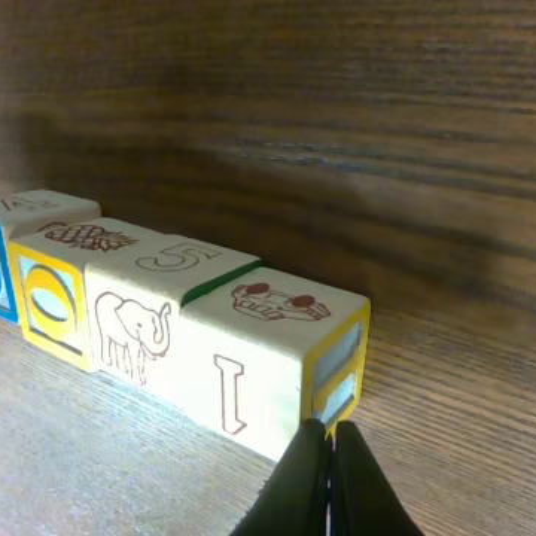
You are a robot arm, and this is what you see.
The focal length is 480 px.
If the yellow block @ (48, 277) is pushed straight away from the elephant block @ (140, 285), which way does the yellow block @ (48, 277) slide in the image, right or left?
Left.
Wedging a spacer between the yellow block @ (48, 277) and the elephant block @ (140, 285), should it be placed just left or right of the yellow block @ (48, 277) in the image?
Right.
